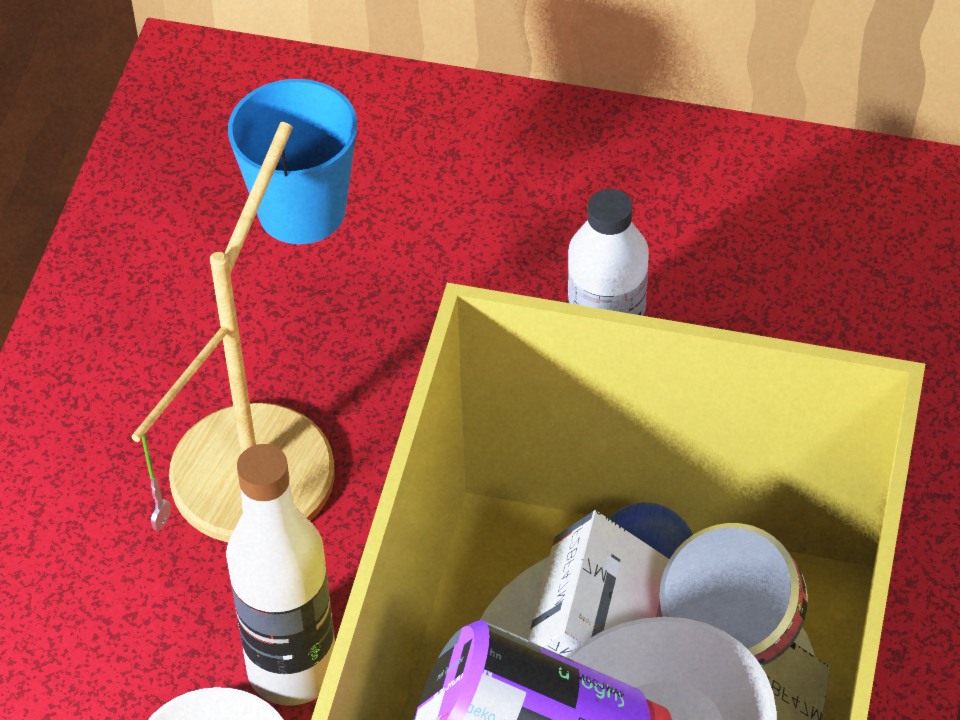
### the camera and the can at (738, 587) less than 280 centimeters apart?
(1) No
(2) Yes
(2)

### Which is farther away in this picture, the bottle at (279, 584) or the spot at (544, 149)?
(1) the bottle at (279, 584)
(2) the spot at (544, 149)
(2)

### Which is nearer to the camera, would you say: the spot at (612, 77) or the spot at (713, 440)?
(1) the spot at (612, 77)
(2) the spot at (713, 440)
(2)

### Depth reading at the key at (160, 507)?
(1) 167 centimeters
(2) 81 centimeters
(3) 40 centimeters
(1)

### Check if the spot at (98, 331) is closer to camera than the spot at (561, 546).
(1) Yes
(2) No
(2)

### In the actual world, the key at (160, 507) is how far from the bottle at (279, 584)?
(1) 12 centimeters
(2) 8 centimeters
(1)

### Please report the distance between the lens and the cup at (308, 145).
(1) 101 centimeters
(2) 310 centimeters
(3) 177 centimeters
(3)

